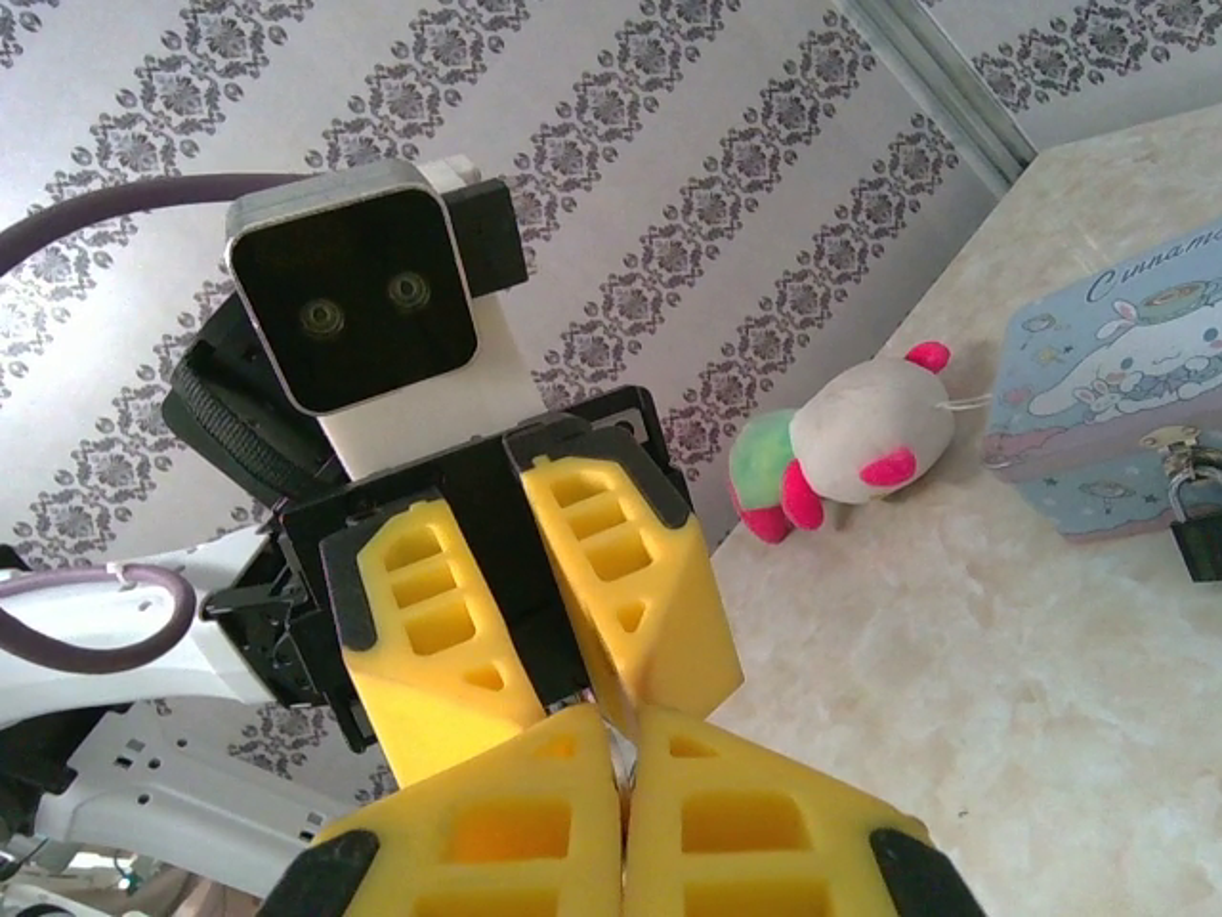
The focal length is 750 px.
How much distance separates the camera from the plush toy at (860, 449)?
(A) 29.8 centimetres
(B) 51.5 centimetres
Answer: B
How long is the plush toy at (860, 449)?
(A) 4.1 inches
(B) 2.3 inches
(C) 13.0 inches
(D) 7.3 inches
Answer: D
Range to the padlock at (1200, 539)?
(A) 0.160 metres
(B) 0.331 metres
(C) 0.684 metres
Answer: B
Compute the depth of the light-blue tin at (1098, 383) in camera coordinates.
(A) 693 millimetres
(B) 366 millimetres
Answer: B
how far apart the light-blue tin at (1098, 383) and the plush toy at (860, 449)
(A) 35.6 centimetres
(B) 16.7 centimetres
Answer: B
